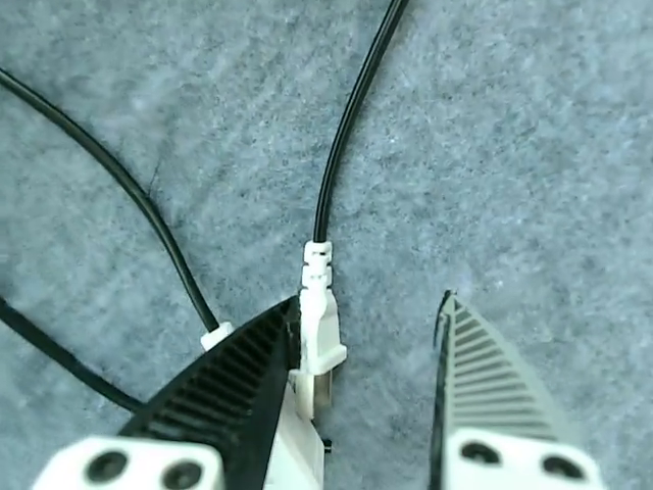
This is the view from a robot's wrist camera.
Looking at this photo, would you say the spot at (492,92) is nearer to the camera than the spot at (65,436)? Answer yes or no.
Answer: yes
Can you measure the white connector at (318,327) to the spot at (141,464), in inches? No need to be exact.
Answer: 3 inches
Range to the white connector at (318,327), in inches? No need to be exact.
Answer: 5 inches
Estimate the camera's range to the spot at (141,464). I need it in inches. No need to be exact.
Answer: 3 inches
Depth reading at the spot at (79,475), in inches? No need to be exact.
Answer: 3 inches
